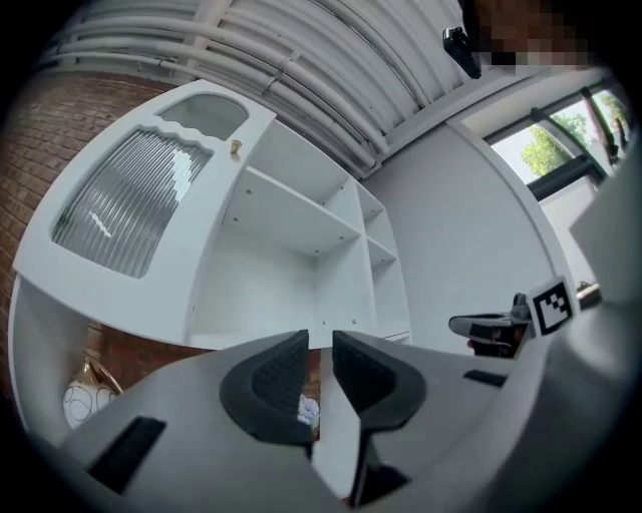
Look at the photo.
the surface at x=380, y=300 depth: 662 mm
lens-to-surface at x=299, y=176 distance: 623 mm
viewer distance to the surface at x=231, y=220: 414 mm
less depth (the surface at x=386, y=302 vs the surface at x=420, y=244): the surface at x=386, y=302
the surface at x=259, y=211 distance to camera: 390 mm
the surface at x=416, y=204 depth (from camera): 984 mm
